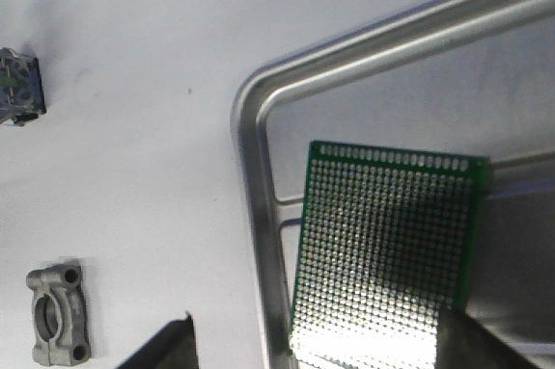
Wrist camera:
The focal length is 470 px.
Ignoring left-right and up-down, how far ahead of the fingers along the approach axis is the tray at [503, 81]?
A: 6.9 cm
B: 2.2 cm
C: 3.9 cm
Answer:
C
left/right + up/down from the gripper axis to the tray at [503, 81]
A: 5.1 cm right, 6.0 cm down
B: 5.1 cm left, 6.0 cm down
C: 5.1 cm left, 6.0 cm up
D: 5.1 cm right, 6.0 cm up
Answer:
D
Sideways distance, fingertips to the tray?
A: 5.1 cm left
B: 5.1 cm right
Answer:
B
